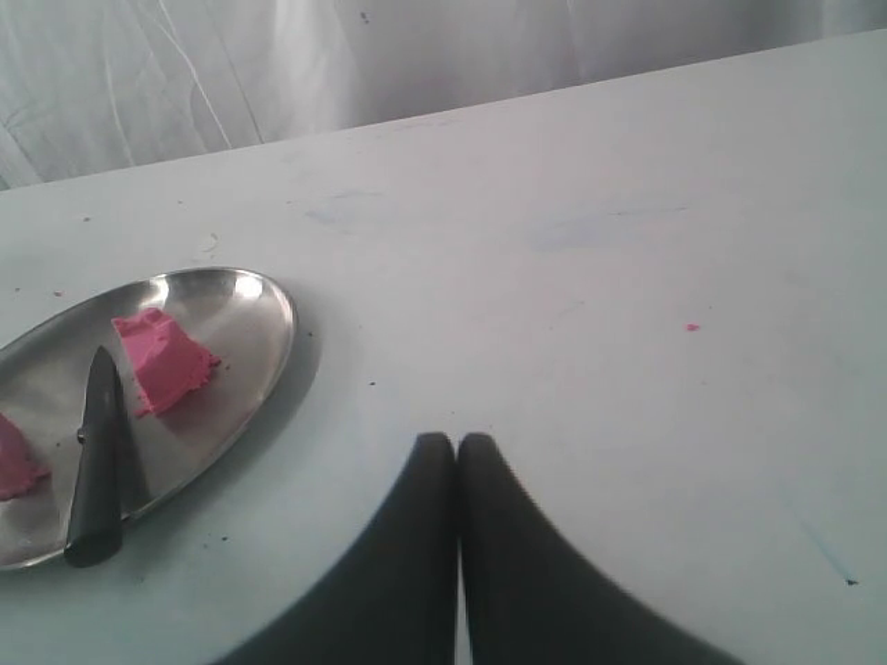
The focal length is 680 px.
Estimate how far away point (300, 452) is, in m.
0.36
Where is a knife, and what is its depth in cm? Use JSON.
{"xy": [93, 527], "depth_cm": 31.3}
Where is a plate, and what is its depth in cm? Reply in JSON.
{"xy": [232, 311], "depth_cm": 48.8}
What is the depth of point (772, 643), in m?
0.23
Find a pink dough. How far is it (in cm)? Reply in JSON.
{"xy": [171, 366], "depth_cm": 42.2}
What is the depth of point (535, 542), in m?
0.08
